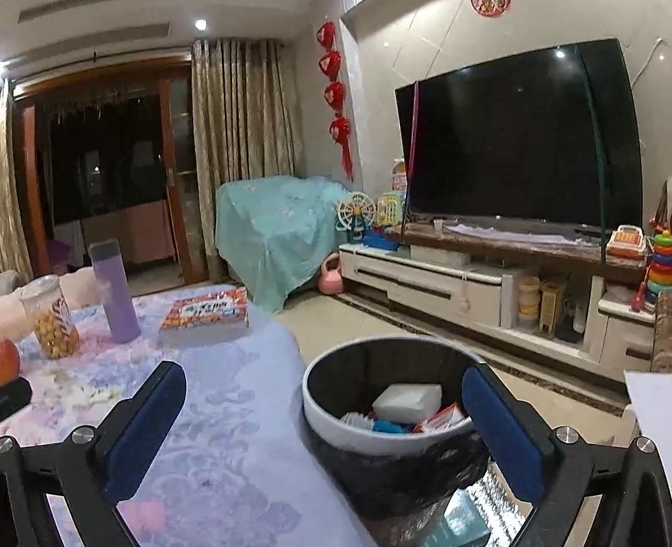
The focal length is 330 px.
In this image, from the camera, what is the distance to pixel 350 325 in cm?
173.7

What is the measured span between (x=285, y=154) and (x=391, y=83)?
134.7 cm

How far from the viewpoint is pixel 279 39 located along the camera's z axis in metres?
2.579

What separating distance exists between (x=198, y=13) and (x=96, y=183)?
2.202m

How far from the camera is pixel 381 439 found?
0.241 m

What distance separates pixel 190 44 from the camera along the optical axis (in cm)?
225.6

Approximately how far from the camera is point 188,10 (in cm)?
175.5

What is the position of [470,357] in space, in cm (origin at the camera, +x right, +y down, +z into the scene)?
(15.8, 9.9, 36.1)

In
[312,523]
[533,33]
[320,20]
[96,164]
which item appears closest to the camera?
[312,523]

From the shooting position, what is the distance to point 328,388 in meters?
0.379

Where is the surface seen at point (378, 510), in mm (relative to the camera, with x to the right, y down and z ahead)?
(39, 207, 236)

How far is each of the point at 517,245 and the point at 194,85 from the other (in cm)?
271.0

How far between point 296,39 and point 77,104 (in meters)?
2.354

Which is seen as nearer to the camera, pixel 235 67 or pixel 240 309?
pixel 240 309

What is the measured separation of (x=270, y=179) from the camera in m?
2.671

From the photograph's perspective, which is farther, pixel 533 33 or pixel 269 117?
pixel 269 117

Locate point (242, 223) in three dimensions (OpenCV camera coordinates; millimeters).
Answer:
(-656, -349, 2248)

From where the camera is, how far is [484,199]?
135.1 cm

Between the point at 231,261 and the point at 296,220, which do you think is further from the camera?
the point at 231,261

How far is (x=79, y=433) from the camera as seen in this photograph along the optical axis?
2.29 inches

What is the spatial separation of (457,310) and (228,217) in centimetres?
182.6

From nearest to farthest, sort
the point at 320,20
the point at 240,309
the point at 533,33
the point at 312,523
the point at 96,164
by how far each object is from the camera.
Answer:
the point at 312,523, the point at 240,309, the point at 533,33, the point at 320,20, the point at 96,164

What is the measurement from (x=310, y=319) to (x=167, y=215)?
265.8 cm
